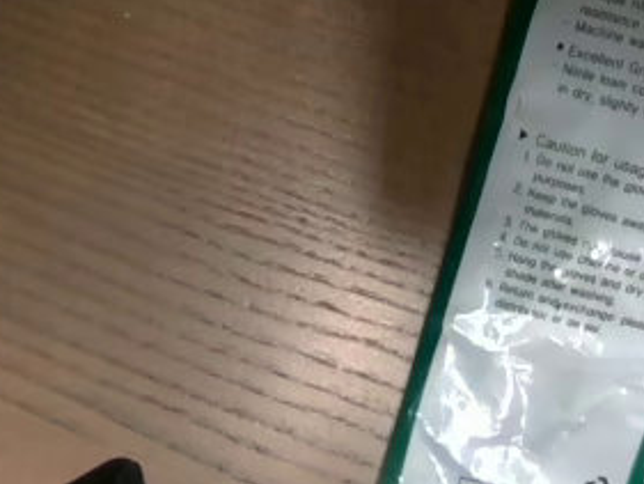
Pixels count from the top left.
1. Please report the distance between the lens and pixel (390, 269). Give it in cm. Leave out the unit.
16.7
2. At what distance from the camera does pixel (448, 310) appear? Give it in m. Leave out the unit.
0.158
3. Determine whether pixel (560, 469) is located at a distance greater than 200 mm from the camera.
No.
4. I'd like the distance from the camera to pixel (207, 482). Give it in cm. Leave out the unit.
19.3
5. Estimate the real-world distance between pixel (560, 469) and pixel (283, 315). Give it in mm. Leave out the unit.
72
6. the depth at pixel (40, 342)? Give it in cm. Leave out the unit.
19.6
